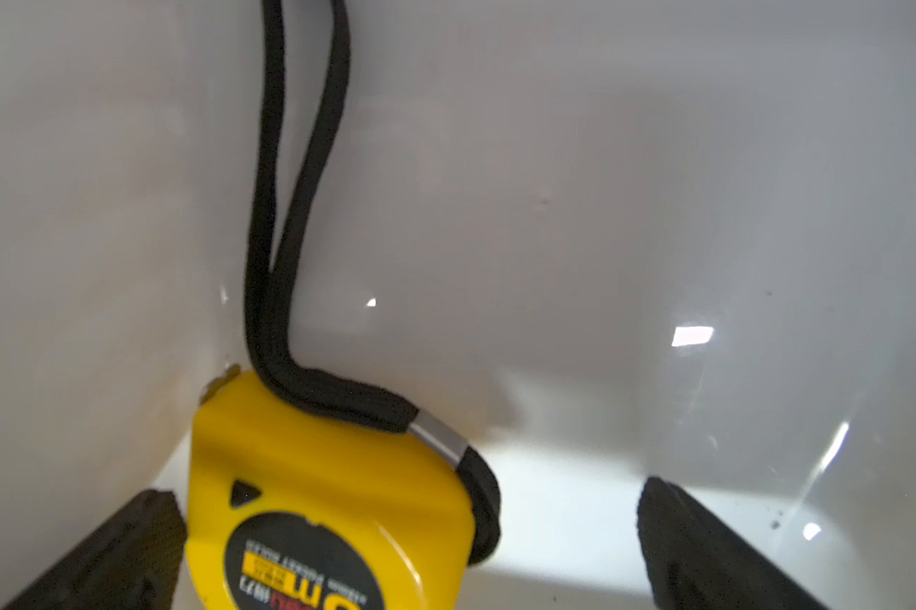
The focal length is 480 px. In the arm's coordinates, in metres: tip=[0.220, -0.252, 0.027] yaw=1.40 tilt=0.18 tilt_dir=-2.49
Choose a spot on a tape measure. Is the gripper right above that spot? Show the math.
Tape measure: pixel (327, 533)
Going straight down, the gripper lands at: (411, 511)
Gap right in the image ~ -0.014 m
Gap up in the image ~ 0.003 m
Image right, in the arm's axes = (cos(yaw), sin(yaw)) = (cos(1.40), sin(1.40)) = (0.170, 0.985)
Image up, in the arm's axes = (-sin(yaw), cos(yaw)) = (-0.985, 0.170)
Move = gap right * image right + gap up * image up = -0.014 * (0.170, 0.985) + 0.003 * (-0.985, 0.170) = (-0.005, -0.013) m
Goal = tip + move = (0.220, -0.252) + (-0.005, -0.013) = (0.215, -0.265) m
Distance to move = sqrt((-0.005)**2 + (-0.013)**2) = 0.014 m
Lined up (within 0.02 m)? 0.014 < 0.02, so yes
